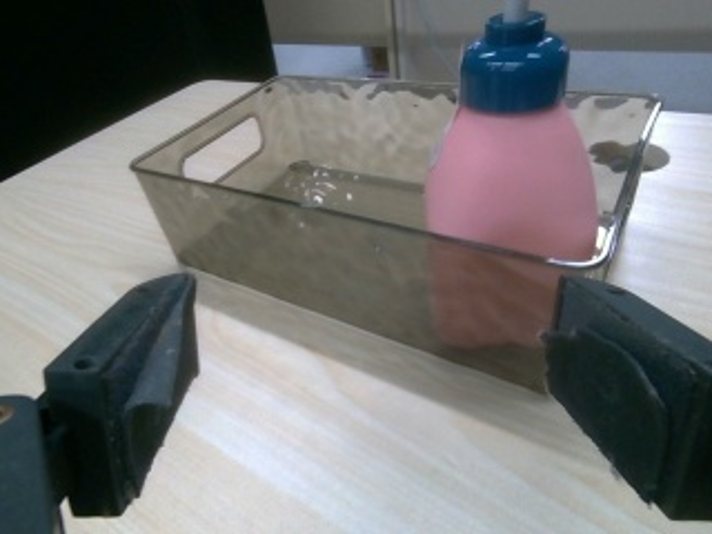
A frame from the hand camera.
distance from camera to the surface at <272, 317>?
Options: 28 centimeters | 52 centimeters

28 centimeters

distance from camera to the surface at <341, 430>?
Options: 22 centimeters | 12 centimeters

22 centimeters

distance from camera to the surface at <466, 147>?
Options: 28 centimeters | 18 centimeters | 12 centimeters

18 centimeters

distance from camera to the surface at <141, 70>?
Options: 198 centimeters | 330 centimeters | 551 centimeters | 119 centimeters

119 centimeters

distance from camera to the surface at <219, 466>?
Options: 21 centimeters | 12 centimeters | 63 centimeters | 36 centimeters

21 centimeters

